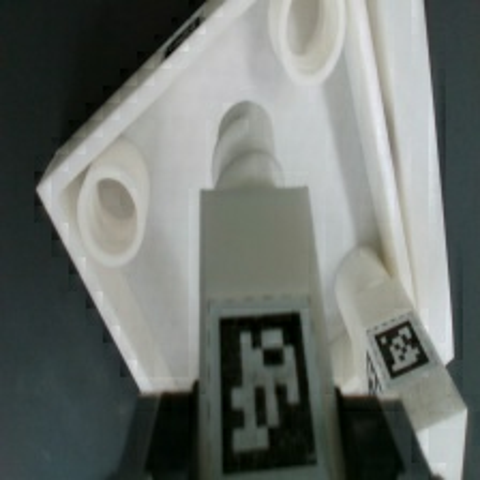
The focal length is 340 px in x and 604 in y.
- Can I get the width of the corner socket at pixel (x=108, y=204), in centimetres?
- I'd put it at 3.4 cm.
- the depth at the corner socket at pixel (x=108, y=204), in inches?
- I'd estimate 7.8 in.
